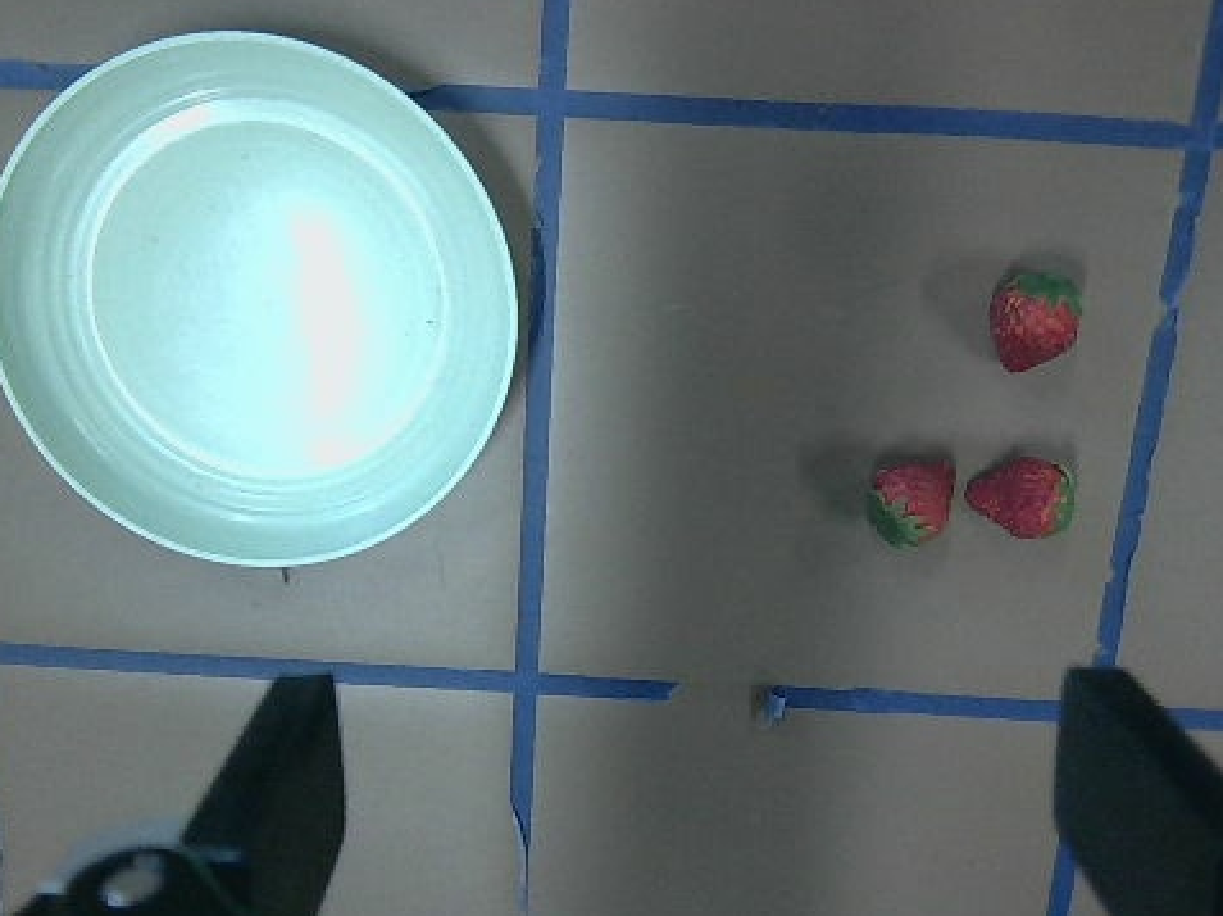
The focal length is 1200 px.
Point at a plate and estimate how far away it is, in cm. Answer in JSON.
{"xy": [249, 275], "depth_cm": 45.1}
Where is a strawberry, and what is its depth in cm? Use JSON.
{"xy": [1031, 309], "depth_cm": 42.6}
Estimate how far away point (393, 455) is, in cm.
46.4
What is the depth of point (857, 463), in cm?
47.2
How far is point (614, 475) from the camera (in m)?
0.476
